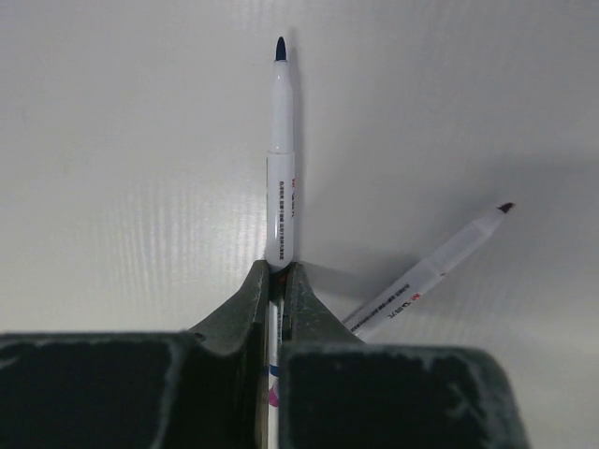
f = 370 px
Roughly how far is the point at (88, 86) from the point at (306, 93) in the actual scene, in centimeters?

Roughly 8.9 centimeters in a straight line.

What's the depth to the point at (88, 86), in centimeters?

It's about 14.5 centimeters away.

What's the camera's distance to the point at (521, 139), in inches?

Depth: 4.6 inches.

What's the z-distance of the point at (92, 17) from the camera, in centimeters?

The point at (92, 17) sits about 13.5 centimeters away.

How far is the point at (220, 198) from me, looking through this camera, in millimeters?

Depth: 149 millimeters.

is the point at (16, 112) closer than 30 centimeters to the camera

yes

